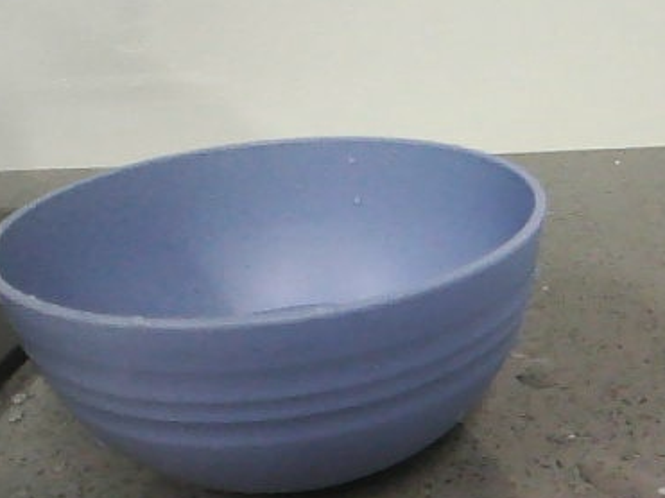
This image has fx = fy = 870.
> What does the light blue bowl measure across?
Roughly 0.119 m.
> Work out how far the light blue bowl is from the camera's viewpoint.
I'd estimate 0.181 m.
